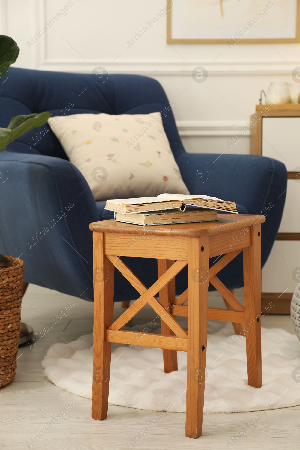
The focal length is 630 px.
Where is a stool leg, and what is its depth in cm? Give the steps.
Pixel: (196, 333)
Edge pixels: (193, 437), (199, 238)
Size in pixels = sqrt((199 - 193)**2 + (437 - 238)**2) = 199 px
True size ~ 39.5 cm
Distance from the camera = focal length * true size / size in pixels = 630 * 39.5 / 199 = 125.1 cm
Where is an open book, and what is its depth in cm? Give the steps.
Pixel: (169, 204)
Edge pixels: (106, 205), (235, 203)
Size in pixels = sqrt((235 - 106)**2 + (205 - 203)**2) = 129 px
True size ~ 26.8 cm
Distance from the camera = focal length * true size / size in pixels = 630 * 26.8 / 129 = 130.9 cm
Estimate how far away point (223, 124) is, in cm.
240.8
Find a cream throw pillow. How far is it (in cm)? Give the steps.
Pixel: (119, 154)
Edge pixels: (48, 122), (188, 192)
Size in pixels = sqrt((188 - 48)**2 + (192 - 122)**2) = 157 px
True size ~ 47.9 cm
Distance from the camera = focal length * true size / size in pixels = 630 * 47.9 / 157 = 192.2 cm
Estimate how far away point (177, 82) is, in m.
2.419
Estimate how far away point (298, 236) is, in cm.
210.9
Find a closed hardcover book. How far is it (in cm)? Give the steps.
Pixel: (167, 217)
Edge pixels: (114, 218), (216, 215)
Size in pixels = sqrt((216 - 114)**2 + (218 - 215)**2) = 102 px
True size ~ 21.1 cm
Distance from the camera = focal length * true size / size in pixels = 630 * 21.1 / 102 = 130.3 cm
